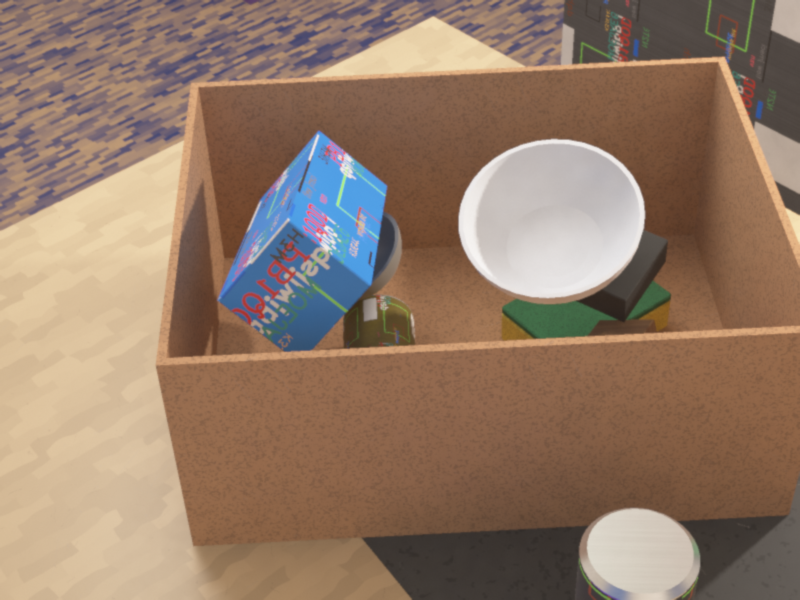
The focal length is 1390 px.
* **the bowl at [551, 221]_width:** 121 mm.
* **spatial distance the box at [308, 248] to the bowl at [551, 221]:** 202 mm.
